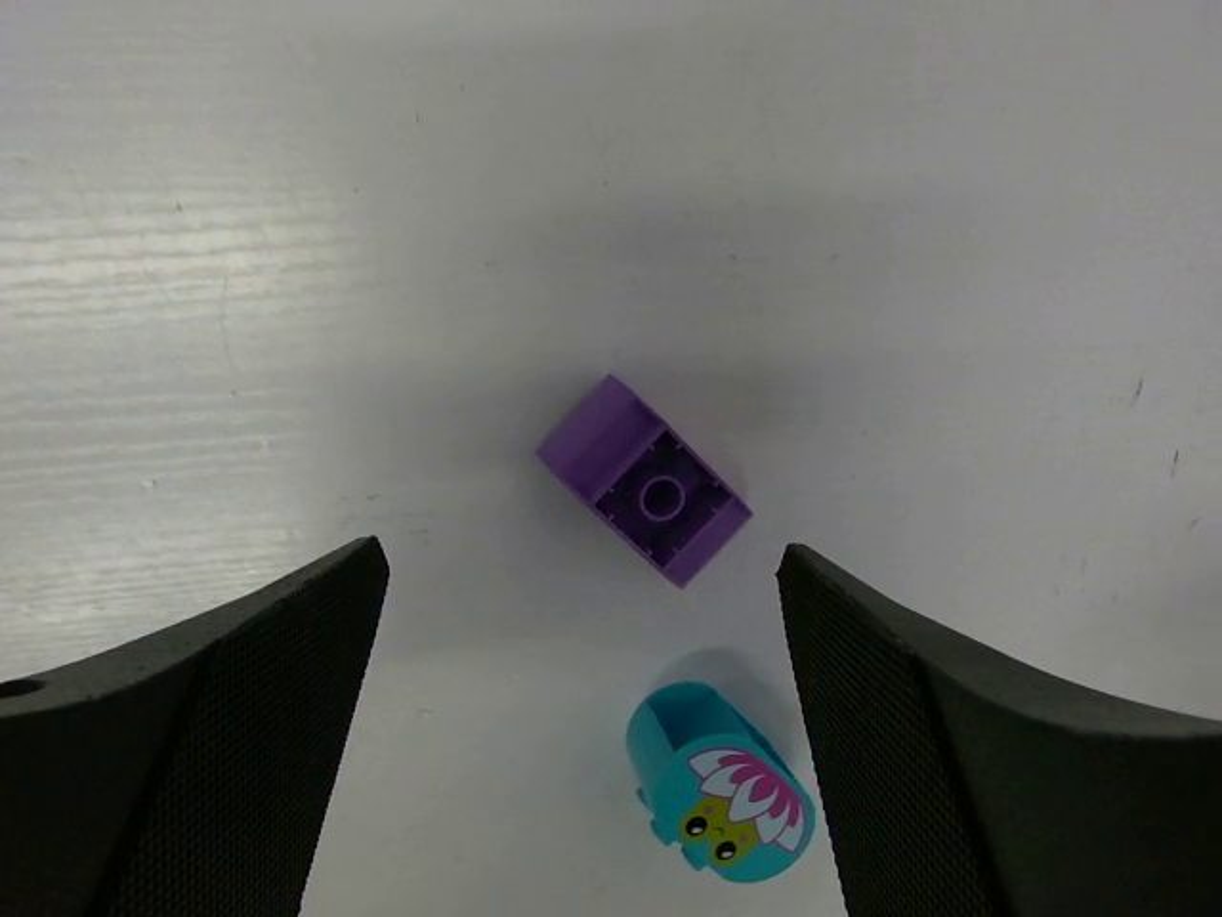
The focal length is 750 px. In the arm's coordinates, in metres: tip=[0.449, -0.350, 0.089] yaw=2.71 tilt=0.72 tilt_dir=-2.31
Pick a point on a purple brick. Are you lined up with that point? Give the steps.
Purple brick: at (613, 449)
Going straight down, the gripper lands at: (527, 477)
Gap right in the picture ≈ 0.020 m
Gap up in the picture ≈ 0.011 m
Picture right, in the arm's axes = (cos(yaw), sin(yaw)) = (cos(2.71), sin(2.71)) = (-0.908, 0.418)
Picture up, in the arm's axes = (-sin(yaw), cos(yaw)) = (-0.418, -0.908)
Move = gap right × picture right + gap up × picture up = 0.020 × (-0.908, 0.418) + 0.011 × (-0.418, -0.908) = (-0.023, -0.002) m
Target = tip + move = (0.449, -0.350) + (-0.023, -0.002) = (0.426, -0.352) m
Distance to move = √((-0.023)² + (-0.002)²) = 0.023 m
Lined up (within 0.02 m)? 0.023 ≥ 0.02, so no
